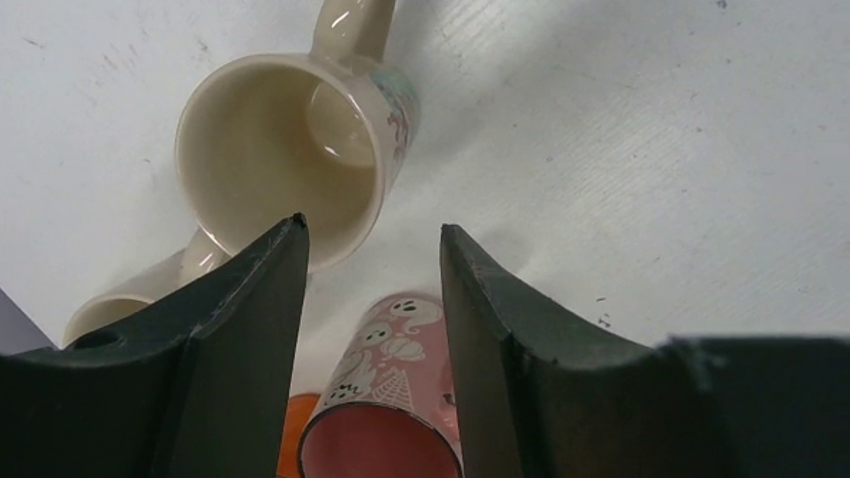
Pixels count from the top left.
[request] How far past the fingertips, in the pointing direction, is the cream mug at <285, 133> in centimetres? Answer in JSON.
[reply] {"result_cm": 13.5}
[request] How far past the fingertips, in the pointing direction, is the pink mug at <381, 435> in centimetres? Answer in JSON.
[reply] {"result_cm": 1.4}
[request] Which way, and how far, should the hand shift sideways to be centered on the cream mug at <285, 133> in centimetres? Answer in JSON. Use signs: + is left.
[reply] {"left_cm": 5.6}
